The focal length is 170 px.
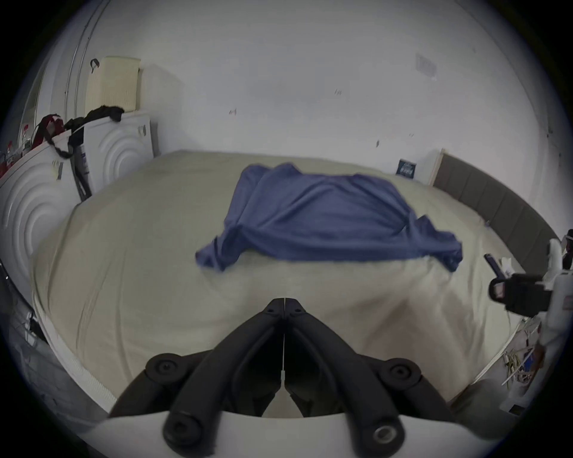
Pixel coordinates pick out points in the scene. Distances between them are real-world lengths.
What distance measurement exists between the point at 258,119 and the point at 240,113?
0.13 meters

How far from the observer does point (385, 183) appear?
56.2 cm

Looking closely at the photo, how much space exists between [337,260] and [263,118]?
3.305 ft

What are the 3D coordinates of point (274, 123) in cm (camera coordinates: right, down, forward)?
(-8.0, -66.4, 92.8)

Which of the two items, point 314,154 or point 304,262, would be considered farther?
point 314,154

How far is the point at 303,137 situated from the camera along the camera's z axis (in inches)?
38.42

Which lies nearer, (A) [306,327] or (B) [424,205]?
(A) [306,327]

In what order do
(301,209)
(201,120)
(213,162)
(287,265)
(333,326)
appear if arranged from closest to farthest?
1. (333,326)
2. (287,265)
3. (301,209)
4. (213,162)
5. (201,120)

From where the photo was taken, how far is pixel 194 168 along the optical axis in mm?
601

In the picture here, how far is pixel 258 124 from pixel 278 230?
0.93m

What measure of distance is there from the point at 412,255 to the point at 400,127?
3.662ft

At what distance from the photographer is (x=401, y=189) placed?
68.6cm

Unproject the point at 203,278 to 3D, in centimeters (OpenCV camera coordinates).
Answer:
(-11.7, 6.9, 21.6)

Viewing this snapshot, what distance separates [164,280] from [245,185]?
321mm

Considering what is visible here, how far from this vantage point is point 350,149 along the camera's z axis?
1008mm

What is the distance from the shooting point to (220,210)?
1.182ft

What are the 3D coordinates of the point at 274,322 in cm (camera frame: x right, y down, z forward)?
(-0.7, 5.0, 8.2)

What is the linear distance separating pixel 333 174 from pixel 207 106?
93.0cm

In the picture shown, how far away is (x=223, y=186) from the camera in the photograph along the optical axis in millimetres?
464

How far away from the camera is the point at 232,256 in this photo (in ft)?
0.79

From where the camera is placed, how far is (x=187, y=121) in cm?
88.5

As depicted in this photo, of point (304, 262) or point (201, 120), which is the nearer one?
point (304, 262)

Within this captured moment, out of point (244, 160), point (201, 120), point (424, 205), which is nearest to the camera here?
point (424, 205)
